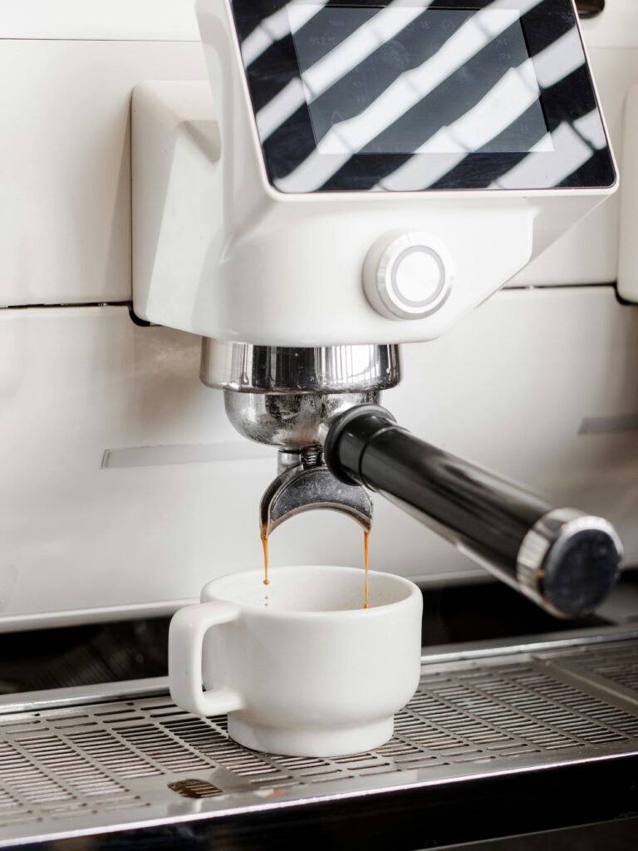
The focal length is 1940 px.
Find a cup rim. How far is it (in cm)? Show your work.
Location: (316, 613)
Edges: (200, 595), (419, 593)
Size in the image = √((419 - 200)² + (595 - 593)²) = 219 px
Actual size ≈ 8.4 cm
Depth = focal length × actual size / size in the image = 1940 × 8.4 / 219 = 74.4 cm
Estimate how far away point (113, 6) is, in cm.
79.0
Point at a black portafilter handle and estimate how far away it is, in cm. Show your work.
Location: (480, 511)
Edges: (331, 427), (610, 588)
Size in the image = √((610 - 331)² + (588 - 427)²) = 322 px
Actual size ≈ 10.5 cm
Depth = focal length × actual size / size in the image = 1940 × 10.5 / 322 = 63.3 cm
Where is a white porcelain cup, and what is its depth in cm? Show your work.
Location: (299, 658)
Edges: (169, 661), (419, 654)
Size in the image = √((419 - 169)² + (661 - 654)²) = 250 px
Actual size ≈ 9.6 cm
Depth = focal length × actual size / size in the image = 1940 × 9.6 / 250 = 74.5 cm
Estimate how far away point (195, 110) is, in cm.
76.6
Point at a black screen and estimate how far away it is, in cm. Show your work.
Location: (411, 69)
Edges: (298, 64), (538, 97)
Size in the image = √((538 - 298)² + (97 - 64)²) = 242 px
Actual size ≈ 8.9 cm
Depth = focal length × actual size / size in the image = 1940 × 8.9 / 242 = 71.3 cm
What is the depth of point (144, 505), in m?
0.84
